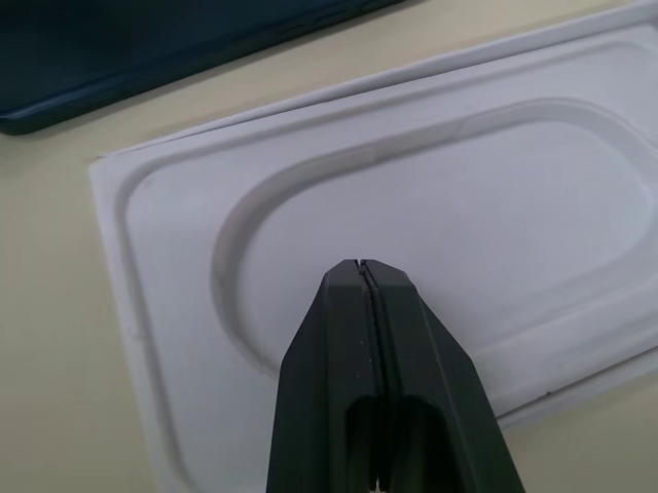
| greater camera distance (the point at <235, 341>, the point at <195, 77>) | The point at <195, 77>. |
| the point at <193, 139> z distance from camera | 11.2 centimetres. |
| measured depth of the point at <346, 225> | 10.8 centimetres. |
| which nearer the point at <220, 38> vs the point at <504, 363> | The point at <504, 363>. |
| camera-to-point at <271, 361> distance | 9.6 centimetres. |
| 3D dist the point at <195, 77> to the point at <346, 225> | 6.7 centimetres. |
